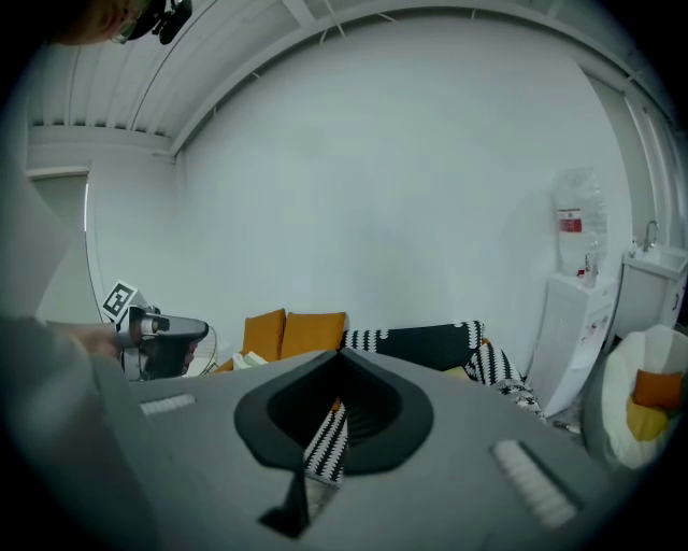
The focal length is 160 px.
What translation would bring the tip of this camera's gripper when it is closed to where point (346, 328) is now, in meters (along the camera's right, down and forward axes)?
(0.052, 0.302, 0.902)

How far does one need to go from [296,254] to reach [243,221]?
1.911 feet

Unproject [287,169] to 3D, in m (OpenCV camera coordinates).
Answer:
(-0.347, -0.694, 0.951)

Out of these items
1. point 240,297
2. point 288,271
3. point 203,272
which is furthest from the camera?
point 203,272

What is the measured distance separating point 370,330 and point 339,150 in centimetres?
110.5

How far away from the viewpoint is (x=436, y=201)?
2.325 ft

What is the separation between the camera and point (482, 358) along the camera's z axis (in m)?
0.609

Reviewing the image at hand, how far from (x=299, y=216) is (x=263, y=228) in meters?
0.322

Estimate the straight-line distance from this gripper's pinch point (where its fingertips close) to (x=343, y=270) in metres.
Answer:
0.855

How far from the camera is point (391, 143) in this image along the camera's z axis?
0.714m

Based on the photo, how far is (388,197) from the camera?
0.788 metres

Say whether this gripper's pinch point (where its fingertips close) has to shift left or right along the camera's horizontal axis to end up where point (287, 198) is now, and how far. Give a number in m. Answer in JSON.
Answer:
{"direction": "left", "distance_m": 0.337}

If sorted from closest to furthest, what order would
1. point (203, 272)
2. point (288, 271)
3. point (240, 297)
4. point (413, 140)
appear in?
point (413, 140) → point (288, 271) → point (240, 297) → point (203, 272)

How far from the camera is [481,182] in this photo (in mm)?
603

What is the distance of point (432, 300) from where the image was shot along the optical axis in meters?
0.809

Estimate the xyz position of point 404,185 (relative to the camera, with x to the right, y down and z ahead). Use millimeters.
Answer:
(336, -453, 747)

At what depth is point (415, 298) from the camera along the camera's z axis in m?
0.841

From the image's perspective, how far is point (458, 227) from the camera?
27.39 inches

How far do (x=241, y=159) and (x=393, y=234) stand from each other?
4.468 feet

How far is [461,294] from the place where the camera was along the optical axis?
0.747 meters

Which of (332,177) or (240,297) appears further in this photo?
(240,297)

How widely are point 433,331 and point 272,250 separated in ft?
3.817

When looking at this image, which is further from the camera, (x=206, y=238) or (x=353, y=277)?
(x=206, y=238)

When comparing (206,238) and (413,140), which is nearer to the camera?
(413,140)

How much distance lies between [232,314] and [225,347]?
0.540 m

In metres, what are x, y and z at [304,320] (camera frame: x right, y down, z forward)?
(-0.231, 0.311, 1.042)

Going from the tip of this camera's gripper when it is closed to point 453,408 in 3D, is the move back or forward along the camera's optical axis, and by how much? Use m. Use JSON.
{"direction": "back", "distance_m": 0.062}
